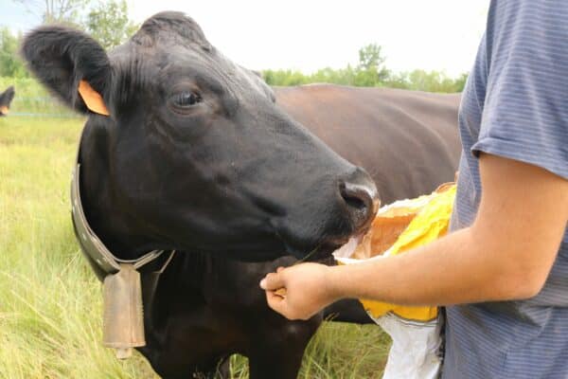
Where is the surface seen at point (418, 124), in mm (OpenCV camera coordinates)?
(765, -368, 3350)

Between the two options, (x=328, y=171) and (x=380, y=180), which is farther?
(x=380, y=180)

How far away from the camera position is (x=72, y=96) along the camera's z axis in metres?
1.82

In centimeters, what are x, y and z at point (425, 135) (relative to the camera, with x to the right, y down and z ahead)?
(79, -30, 331)

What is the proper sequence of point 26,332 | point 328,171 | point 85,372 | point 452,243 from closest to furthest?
point 452,243 → point 328,171 → point 85,372 → point 26,332

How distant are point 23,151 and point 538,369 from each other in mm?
9287

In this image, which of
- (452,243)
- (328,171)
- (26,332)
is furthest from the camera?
(26,332)

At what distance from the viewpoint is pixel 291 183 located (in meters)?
1.65

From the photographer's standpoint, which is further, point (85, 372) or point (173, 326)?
point (85, 372)

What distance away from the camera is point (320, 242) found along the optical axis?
1598 millimetres

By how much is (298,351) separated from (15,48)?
59.5 inches

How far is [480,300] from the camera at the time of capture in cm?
107

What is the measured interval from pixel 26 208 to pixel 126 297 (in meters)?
3.81

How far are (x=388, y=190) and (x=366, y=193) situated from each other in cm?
140

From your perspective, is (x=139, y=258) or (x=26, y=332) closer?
(x=139, y=258)

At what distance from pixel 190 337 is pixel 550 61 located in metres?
1.79

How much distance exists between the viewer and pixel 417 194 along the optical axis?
307 cm

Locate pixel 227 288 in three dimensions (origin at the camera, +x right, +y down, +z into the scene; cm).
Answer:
(-21, 36, 217)

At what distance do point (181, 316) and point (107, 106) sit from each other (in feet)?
2.94

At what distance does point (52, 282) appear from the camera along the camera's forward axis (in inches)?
145

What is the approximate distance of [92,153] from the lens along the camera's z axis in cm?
205

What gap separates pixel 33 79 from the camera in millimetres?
1876

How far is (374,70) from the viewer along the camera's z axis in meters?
21.6
